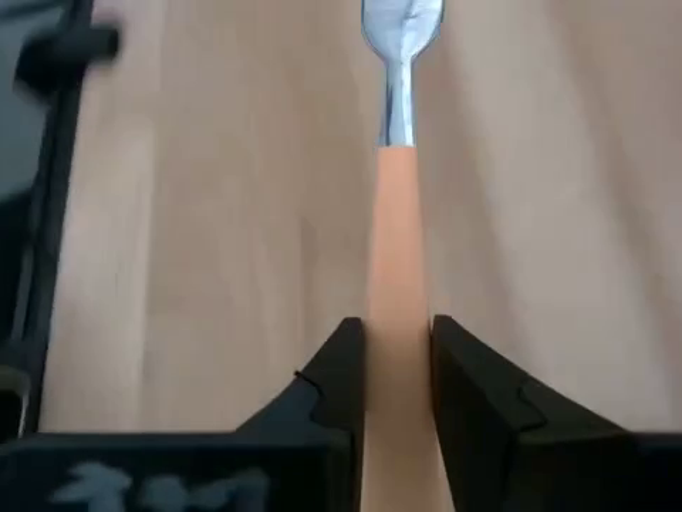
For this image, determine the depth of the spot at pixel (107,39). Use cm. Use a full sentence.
Relative to the camera, the spot at pixel (107,39) sits at a depth of 23.8 cm.
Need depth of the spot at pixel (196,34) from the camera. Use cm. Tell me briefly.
The depth at the spot at pixel (196,34) is 22.9 cm.
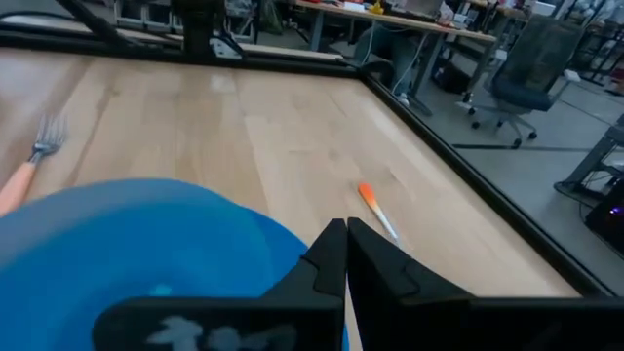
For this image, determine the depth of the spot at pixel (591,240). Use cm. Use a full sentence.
Relative to the camera, the spot at pixel (591,240) sits at a depth of 191.9 cm.
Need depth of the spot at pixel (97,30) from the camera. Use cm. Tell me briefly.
The depth at the spot at pixel (97,30) is 54.7 cm.
